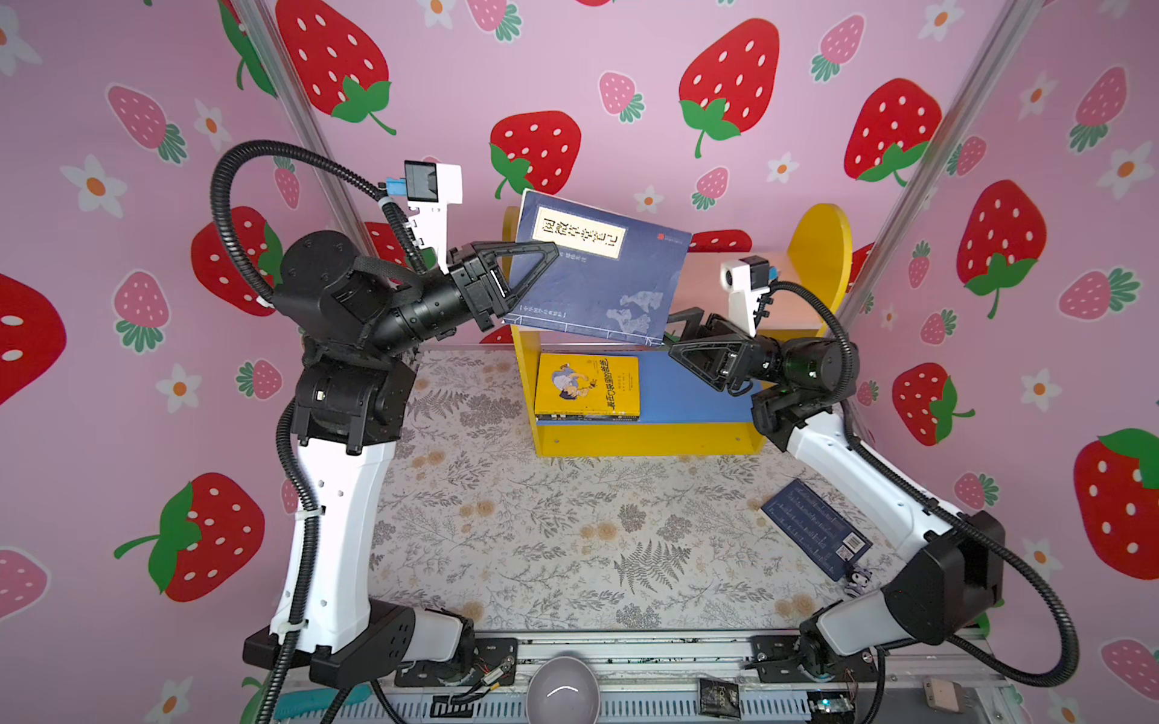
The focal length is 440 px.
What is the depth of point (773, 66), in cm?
77.8
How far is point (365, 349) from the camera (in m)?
0.36
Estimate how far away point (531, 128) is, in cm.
85.6
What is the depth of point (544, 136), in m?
0.86
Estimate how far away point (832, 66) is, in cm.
77.6
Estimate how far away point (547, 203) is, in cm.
41.2
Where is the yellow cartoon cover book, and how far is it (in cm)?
(570, 388), 90.8 cm
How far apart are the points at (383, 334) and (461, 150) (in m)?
0.65
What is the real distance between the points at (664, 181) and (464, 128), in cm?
41.2
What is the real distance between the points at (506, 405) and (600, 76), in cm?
72.5
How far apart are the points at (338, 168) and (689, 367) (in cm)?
37.9
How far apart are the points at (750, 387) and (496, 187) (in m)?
0.69
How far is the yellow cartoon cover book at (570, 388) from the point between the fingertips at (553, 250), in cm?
48.7
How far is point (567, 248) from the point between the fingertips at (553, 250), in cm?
1.3
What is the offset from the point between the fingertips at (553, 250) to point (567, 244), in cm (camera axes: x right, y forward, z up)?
1.4, -0.4, 0.4
